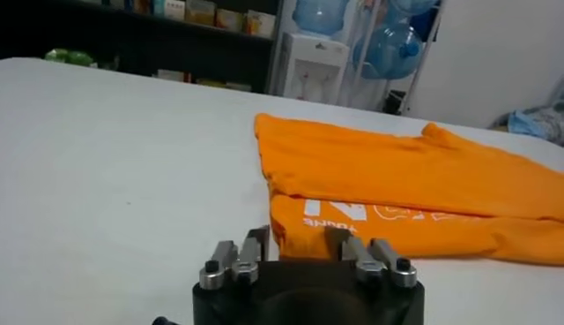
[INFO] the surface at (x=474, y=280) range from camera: 22.7 cm.
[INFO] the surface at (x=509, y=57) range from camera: 192.6 cm.
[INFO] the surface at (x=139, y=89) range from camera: 49.1 cm.
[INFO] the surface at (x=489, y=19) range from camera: 179.2 cm.
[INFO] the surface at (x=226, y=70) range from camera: 170.8 cm.
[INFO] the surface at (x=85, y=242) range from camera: 19.2 cm.
